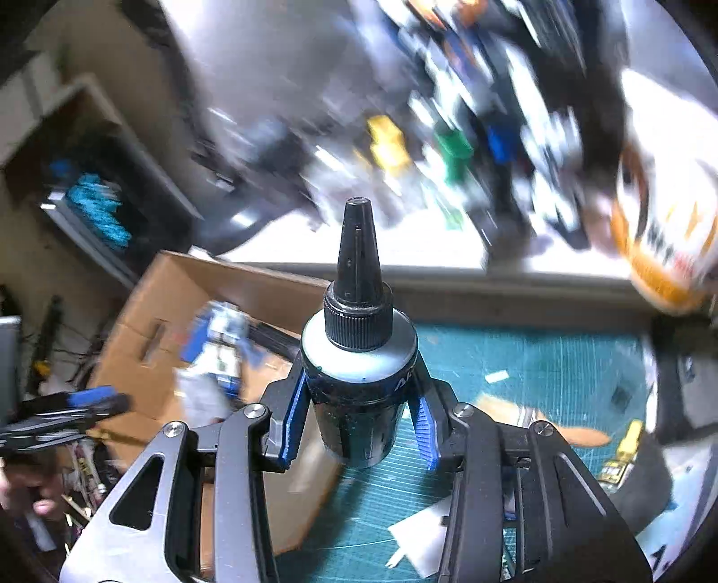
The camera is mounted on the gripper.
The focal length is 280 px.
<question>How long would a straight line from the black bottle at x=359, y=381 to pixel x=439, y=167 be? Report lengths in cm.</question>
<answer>18.6 cm</answer>
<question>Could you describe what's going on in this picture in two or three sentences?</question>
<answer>A two-fingered gripper is holding a small bottle with a pointed black cap above a cluttered workbench. Below it are a teal cutting mat with a brush and some white scraps, and an open cardboard box with assorted items inside. The shelf behind is crowded with blurry tools and containers.</answer>
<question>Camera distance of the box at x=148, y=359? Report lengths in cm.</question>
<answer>37.2 cm</answer>
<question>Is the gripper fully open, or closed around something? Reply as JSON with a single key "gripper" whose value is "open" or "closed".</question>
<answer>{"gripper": "closed"}</answer>
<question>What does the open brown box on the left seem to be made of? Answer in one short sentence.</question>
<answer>It seems to be made of cardboard.</answer>
